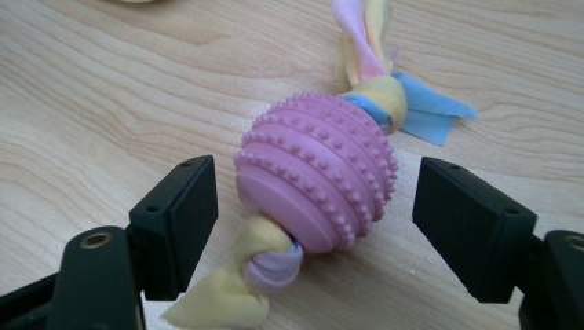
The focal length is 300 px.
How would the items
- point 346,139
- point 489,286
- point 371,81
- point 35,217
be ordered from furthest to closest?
1. point 35,217
2. point 371,81
3. point 346,139
4. point 489,286

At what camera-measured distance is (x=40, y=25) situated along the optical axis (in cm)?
17.8

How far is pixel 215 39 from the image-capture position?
171 mm

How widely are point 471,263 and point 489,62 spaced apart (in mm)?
133

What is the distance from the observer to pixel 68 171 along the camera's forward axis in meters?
0.15

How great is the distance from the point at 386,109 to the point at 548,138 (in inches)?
3.80

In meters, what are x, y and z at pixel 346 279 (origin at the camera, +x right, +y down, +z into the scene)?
(0.023, 0.049, 0.128)

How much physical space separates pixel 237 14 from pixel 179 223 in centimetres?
14.7

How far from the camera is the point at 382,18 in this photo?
0.12 meters

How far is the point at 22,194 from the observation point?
144 millimetres

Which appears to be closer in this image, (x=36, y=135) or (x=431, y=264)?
(x=431, y=264)

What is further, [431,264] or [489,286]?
[431,264]

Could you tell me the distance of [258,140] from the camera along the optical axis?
9.9cm

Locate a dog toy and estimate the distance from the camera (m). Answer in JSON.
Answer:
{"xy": [317, 171], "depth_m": 0.088}

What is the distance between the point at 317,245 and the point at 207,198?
39mm

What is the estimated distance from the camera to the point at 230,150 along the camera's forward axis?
0.487ft

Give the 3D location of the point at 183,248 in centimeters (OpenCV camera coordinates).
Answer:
(-2.6, 2.0, 7.3)

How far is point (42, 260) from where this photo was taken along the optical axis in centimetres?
13.4
